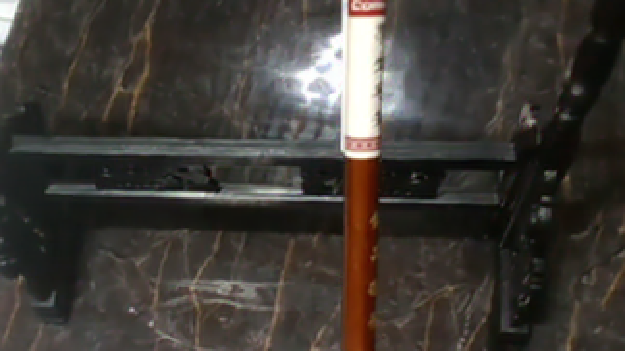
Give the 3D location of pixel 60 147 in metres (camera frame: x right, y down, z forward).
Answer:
(-0.111, -0.013, 0.377)

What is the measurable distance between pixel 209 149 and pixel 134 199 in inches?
2.84

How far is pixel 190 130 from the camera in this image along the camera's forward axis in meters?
0.51

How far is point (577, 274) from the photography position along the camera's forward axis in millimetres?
466

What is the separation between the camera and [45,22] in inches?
21.75

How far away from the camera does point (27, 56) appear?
54.3 centimetres

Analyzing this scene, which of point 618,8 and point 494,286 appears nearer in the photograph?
point 618,8

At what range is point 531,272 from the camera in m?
0.40

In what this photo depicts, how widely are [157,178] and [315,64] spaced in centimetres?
16.1

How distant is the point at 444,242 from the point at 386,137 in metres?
0.07

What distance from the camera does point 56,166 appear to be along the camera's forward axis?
0.41 metres

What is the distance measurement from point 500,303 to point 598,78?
171mm

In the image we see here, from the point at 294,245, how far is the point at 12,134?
0.551ft

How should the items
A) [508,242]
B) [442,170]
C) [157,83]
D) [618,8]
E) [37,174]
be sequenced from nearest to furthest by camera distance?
[618,8] < [442,170] < [37,174] < [508,242] < [157,83]

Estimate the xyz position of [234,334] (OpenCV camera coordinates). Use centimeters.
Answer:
(-4.1, 8.5, 46.2)

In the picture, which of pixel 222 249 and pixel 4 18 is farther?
pixel 4 18

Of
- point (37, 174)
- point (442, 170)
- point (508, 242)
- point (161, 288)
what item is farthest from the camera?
point (161, 288)

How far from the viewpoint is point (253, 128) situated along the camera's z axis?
51.2 cm

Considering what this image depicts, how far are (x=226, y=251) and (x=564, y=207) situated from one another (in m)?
0.18

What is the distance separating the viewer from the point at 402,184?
393 mm

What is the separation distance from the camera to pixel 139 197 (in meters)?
0.42

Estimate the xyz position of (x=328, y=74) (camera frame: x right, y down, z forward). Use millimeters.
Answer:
(9, -59, 525)

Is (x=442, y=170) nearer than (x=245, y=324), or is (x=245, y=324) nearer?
(x=442, y=170)
